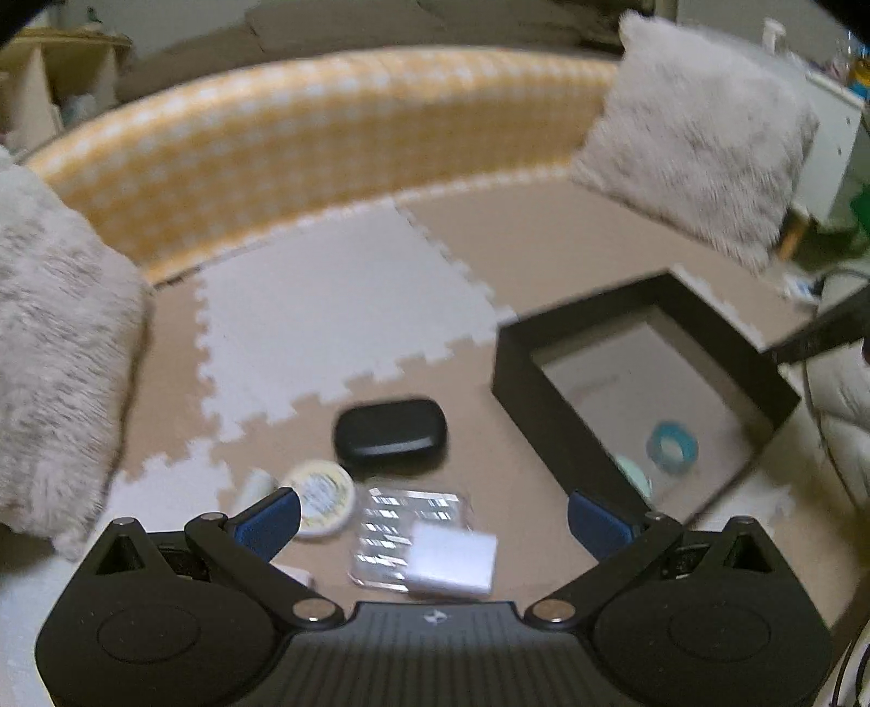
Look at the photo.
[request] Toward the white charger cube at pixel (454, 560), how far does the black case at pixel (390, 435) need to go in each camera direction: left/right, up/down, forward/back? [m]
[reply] 0.039 meters to the right, 0.061 meters down, 0.064 meters back
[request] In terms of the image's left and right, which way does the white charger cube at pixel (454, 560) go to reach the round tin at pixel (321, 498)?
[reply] left
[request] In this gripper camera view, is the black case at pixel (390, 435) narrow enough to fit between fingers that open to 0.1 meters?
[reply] yes
